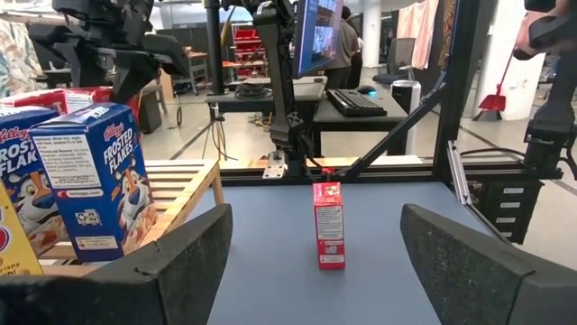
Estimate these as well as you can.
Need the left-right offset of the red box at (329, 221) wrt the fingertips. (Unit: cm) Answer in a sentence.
In the left-right direction, the red box at (329, 221) is displaced from the claw by 4.4 centimetres right.

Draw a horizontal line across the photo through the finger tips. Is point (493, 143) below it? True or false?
False.

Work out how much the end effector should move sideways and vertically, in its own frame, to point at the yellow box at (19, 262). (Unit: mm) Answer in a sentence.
To line the gripper up with the yellow box at (19, 262) in its own frame, it should move 174 millimetres left and 59 millimetres down.

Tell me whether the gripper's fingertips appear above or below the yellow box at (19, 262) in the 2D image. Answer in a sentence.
The gripper's fingertips appear above the yellow box at (19, 262) in the 2D image.

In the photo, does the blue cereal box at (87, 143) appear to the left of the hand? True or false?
true

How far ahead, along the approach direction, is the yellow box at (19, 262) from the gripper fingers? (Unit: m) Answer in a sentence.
Ignoring sideways offset, the yellow box at (19, 262) is ahead of the fingertips along the tool axis by 0.047 metres.

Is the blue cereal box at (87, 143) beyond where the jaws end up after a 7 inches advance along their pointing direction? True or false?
false

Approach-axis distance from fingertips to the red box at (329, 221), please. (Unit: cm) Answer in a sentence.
In the gripper's forward direction, the gap from the tips to the red box at (329, 221) measures 27.0 centimetres.

